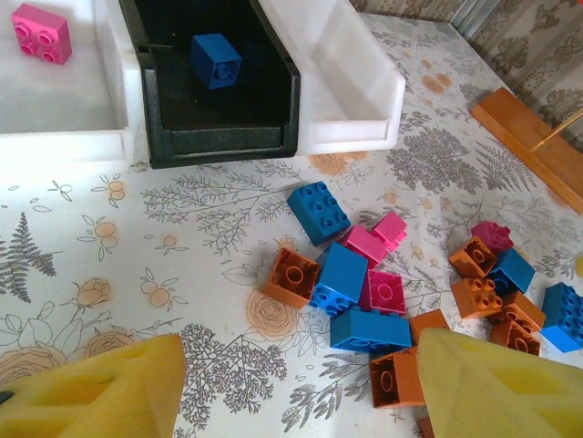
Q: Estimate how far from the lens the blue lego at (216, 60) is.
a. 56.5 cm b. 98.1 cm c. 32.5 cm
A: c
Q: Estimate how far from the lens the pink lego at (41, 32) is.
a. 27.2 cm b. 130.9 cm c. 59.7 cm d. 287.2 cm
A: a
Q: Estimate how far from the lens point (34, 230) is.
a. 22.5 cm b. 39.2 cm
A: a
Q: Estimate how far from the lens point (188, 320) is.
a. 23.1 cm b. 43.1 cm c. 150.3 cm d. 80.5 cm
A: a
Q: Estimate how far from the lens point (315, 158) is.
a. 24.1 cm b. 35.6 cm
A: b
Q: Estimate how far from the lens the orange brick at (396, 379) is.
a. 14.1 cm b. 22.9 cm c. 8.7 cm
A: b
